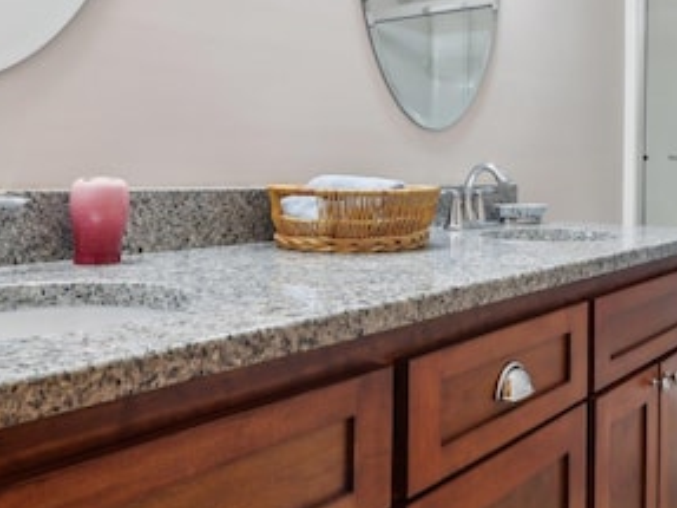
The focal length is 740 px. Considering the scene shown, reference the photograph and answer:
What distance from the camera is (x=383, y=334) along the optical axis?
696 millimetres

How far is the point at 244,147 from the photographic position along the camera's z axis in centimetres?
125

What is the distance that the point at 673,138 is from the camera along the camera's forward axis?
8.50ft

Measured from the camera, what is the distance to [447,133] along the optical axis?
67.3 inches

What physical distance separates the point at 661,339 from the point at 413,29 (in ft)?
2.70

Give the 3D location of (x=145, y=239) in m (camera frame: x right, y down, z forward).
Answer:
(-0.27, -0.02, 1.08)

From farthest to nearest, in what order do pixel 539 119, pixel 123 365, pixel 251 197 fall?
1. pixel 539 119
2. pixel 251 197
3. pixel 123 365

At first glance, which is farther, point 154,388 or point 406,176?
point 406,176

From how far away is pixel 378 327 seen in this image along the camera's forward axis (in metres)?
0.66

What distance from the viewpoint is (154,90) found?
1125 mm

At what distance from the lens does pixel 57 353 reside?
49 cm

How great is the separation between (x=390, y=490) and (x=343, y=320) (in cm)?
19

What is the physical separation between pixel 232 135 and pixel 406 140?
49 cm

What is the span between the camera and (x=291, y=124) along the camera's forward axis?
1327 mm

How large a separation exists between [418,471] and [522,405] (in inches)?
8.5

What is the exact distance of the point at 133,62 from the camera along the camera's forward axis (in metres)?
1.10

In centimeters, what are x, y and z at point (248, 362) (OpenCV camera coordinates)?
(-6, 8, 56)

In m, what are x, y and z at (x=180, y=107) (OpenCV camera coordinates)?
(-0.24, -0.23, 1.16)

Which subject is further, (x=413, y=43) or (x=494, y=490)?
(x=413, y=43)

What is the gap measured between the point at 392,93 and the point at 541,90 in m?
0.69

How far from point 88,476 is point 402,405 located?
1.04 ft

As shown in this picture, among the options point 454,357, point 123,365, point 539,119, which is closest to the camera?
point 123,365
